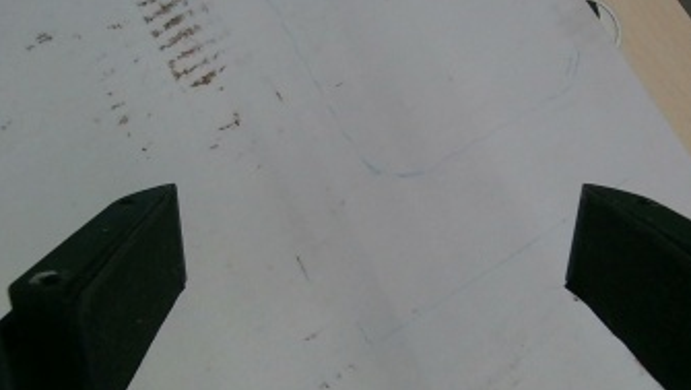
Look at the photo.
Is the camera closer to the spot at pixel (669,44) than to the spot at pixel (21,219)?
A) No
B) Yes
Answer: A
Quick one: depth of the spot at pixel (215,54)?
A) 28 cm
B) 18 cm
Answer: A
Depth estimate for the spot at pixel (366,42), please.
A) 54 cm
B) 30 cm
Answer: B
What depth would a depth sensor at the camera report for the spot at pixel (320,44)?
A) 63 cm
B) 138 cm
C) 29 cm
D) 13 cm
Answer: C
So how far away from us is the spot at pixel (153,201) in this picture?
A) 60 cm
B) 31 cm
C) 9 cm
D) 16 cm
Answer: C
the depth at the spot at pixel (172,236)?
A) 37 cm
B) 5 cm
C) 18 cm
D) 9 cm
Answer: D
